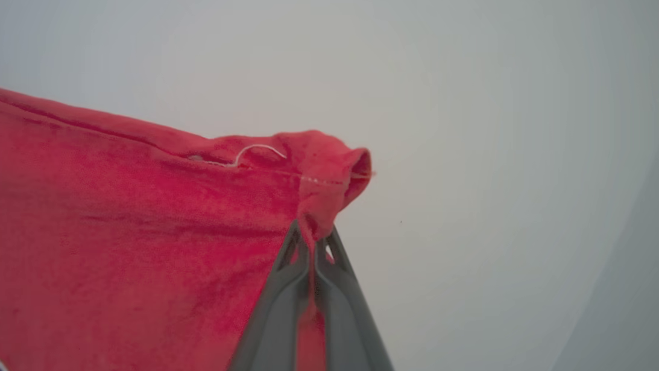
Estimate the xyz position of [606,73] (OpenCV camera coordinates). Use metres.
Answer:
(0.240, -0.097, 0.260)

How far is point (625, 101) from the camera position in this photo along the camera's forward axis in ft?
0.846

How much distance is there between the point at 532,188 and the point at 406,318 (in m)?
0.153

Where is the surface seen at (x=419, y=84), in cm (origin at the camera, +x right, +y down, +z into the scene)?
(7.5, -8.5, 25.2)

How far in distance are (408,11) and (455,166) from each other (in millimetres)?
140

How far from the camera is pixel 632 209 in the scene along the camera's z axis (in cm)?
27.0

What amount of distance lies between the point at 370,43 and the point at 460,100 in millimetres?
89

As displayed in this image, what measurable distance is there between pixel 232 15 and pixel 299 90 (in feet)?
0.264

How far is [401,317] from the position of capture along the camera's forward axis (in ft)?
0.804

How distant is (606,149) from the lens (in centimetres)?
26.6

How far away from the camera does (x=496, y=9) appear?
27.0 cm

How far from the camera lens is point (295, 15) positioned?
237 mm

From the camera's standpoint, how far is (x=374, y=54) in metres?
0.248

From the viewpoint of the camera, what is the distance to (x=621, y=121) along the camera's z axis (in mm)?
261

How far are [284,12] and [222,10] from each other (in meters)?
0.049

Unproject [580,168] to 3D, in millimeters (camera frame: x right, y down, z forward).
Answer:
(216, -15, 265)

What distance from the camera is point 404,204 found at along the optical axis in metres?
0.247

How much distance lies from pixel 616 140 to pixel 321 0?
28.0 centimetres
